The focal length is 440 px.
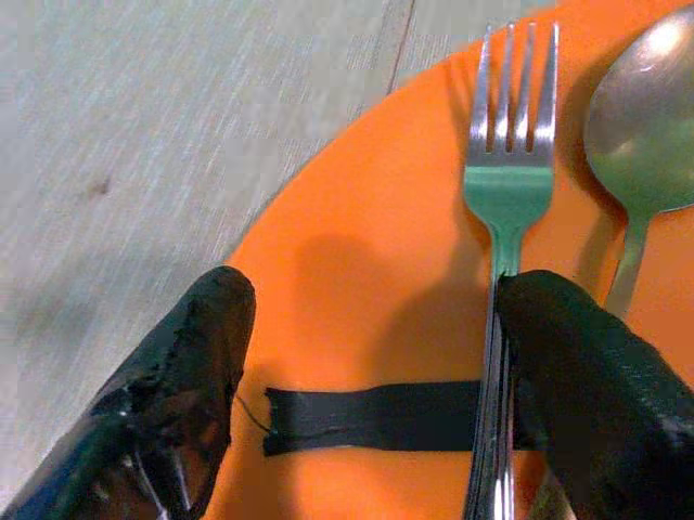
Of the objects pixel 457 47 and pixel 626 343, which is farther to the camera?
pixel 457 47

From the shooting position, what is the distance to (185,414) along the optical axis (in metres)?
0.06

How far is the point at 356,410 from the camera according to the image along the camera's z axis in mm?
113

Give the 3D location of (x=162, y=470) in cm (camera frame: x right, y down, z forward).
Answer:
(-2.6, 3.0, 6.1)

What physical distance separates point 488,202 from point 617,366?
0.06 metres

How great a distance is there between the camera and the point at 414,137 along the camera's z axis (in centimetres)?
13.7

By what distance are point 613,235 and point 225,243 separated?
0.12 m

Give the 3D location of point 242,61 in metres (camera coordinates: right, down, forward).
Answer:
(-0.046, -0.085, 0.192)

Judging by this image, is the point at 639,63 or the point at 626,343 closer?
the point at 626,343

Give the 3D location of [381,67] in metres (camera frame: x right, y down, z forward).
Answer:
(0.013, -0.073, 0.171)

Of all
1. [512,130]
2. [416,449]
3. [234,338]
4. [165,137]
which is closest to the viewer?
[234,338]

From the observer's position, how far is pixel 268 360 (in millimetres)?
121

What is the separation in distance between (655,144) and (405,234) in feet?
0.22

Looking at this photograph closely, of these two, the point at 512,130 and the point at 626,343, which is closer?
the point at 626,343

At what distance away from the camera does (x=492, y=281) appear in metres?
0.11

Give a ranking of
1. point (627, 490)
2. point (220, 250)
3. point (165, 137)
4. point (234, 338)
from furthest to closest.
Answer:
point (165, 137) → point (220, 250) → point (234, 338) → point (627, 490)

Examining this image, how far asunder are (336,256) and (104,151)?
0.13 meters

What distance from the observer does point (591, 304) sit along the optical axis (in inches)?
3.12

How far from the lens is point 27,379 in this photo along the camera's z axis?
150 millimetres

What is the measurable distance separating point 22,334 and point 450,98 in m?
0.17

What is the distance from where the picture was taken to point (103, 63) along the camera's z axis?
8.48 inches

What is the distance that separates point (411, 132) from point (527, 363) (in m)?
0.08

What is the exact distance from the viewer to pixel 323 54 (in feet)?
0.60
